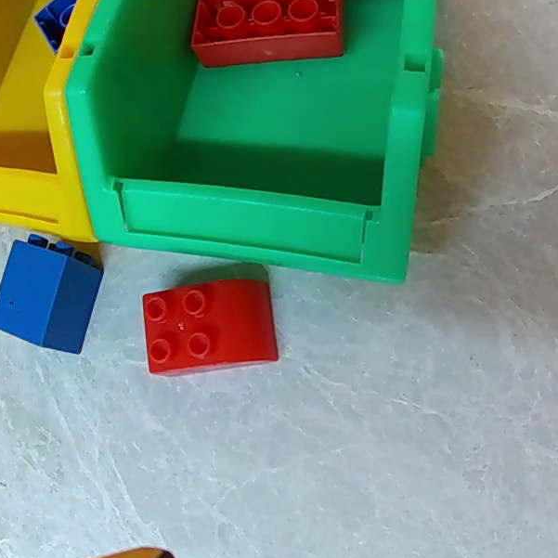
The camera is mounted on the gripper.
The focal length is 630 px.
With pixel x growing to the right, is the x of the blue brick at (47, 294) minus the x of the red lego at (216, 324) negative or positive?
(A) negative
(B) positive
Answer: A
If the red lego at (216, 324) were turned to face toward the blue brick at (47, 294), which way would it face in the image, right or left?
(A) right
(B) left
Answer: B
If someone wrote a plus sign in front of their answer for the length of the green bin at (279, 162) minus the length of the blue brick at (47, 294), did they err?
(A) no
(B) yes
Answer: A
